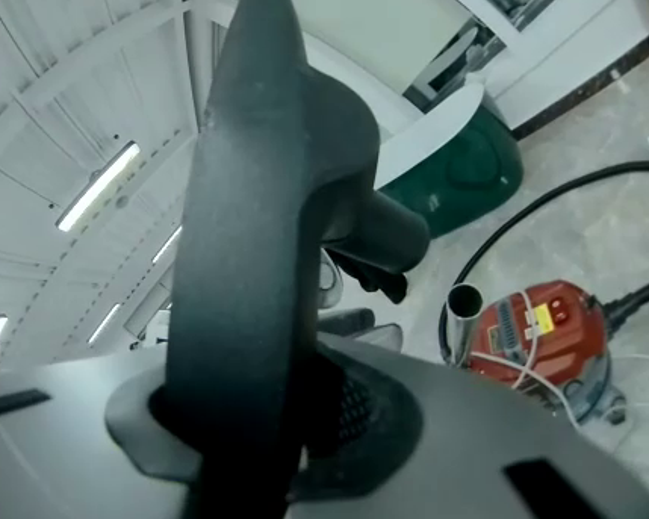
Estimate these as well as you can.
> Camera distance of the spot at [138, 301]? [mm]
I'd estimate 4625 mm.
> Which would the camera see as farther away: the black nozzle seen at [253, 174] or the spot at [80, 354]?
My answer is the spot at [80, 354].
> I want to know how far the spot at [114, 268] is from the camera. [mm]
3186 mm.
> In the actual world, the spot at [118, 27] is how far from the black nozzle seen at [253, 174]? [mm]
They're about 2258 mm apart.
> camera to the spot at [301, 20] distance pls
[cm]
Depth: 111.9 cm.
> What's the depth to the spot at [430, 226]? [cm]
The depth is 140.1 cm.
